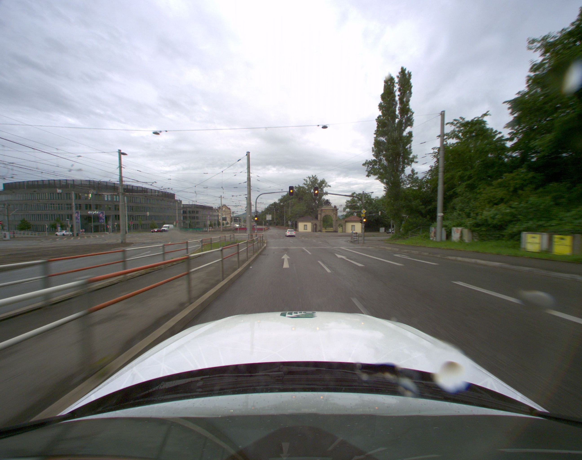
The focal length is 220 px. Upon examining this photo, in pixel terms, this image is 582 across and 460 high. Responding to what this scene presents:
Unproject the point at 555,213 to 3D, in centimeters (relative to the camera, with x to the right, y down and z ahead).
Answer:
(1442, -83, 1206)

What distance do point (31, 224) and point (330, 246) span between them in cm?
10879

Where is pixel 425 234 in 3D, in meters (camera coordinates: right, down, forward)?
(13.93, 0.63, 23.34)

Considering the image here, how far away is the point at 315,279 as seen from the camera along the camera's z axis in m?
7.12

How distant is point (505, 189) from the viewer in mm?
17205

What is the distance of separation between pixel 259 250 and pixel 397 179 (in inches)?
788

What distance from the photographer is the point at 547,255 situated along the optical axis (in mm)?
9520

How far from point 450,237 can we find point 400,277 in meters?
16.1

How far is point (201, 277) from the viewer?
7.08 m

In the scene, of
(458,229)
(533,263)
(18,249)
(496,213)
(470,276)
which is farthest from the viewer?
(18,249)

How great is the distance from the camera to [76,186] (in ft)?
260

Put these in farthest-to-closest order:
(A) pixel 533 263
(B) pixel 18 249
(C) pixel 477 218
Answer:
(B) pixel 18 249, (C) pixel 477 218, (A) pixel 533 263

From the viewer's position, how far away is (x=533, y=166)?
16380 mm

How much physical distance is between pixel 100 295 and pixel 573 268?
14026mm

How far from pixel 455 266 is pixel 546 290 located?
3.70m

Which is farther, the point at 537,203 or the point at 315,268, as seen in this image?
the point at 537,203

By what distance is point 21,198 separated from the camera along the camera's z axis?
77.6 m

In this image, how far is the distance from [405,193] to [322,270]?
2708cm

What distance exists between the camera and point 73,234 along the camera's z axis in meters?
62.3

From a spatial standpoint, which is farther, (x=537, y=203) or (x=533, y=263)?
(x=537, y=203)

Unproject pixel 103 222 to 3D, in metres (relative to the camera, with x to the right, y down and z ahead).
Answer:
(-69.18, -2.05, 78.46)

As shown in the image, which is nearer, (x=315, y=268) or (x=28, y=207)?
(x=315, y=268)

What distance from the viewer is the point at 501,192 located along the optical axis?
17.0 meters
